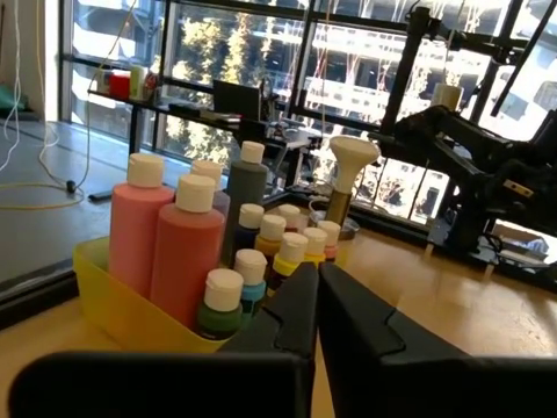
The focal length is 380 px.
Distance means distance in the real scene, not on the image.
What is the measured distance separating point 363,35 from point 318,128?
2.729 feet

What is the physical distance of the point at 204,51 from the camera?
3.661 meters

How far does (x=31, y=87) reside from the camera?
13.786ft

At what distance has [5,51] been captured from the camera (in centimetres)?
411.4

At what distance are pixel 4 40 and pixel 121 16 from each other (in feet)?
4.495

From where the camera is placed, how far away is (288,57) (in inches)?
131.62

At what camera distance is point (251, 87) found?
2255 millimetres

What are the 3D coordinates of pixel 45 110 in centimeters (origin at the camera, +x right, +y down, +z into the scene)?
(-263.1, -110.7, 423.0)

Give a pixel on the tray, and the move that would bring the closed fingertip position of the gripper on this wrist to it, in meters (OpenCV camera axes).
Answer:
[120,295], offset (-0.142, 0.052, 0.200)

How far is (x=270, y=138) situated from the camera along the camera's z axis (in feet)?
6.804

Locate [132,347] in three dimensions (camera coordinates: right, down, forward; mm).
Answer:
(-125, 119, 320)

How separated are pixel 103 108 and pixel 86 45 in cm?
73.1

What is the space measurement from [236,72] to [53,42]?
7.109 feet

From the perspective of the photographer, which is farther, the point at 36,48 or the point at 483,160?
the point at 36,48

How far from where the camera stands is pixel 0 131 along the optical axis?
3.726 meters

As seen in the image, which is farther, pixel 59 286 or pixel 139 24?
pixel 139 24

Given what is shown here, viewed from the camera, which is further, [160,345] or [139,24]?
[139,24]

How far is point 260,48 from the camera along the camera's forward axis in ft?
11.259
